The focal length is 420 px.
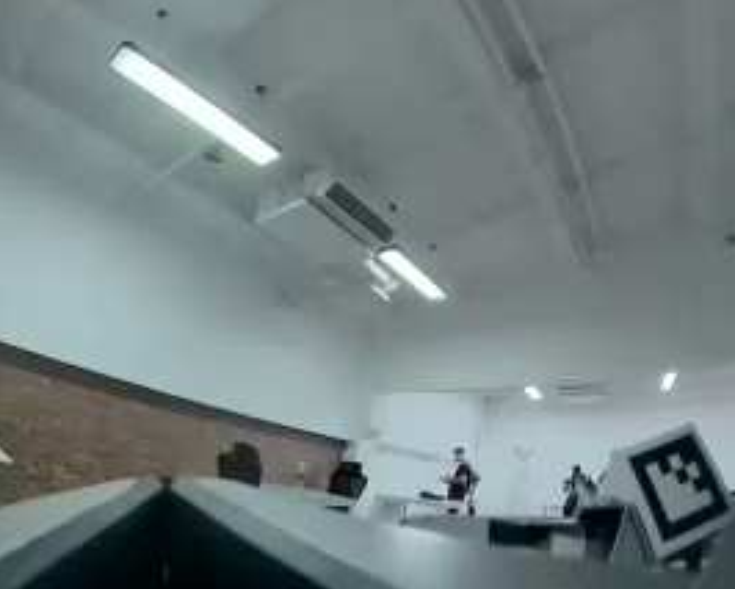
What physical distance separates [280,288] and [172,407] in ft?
5.790

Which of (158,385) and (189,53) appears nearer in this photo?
(189,53)

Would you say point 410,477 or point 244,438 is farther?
point 410,477

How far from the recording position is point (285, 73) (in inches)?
98.97

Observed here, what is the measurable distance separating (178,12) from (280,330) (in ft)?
10.279

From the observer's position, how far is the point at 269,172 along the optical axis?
3.173m

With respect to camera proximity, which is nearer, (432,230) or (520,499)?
(432,230)

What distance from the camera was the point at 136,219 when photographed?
299.1cm

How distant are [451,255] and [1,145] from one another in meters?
4.312

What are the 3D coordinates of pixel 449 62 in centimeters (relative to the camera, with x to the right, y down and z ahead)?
(58.9, -139.2, 258.4)

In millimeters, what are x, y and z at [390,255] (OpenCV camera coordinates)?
(197, -315, 3651)

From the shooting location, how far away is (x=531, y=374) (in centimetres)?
466.1

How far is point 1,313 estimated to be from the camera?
1.947 m

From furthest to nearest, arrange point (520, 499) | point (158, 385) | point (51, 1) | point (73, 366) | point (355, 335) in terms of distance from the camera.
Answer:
point (520, 499)
point (355, 335)
point (158, 385)
point (73, 366)
point (51, 1)

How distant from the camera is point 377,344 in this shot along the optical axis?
576.6cm

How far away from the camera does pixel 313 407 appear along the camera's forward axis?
4.683 m

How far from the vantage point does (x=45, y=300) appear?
2234 mm

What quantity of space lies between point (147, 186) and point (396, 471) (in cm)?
497.3

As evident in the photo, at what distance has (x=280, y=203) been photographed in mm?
2956

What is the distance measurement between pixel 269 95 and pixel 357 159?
91.1 centimetres

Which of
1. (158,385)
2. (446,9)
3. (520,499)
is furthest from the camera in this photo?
(520,499)

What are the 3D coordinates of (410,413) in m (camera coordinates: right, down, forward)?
(0.638, 1.619, 6.097)

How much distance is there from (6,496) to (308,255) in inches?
115.16
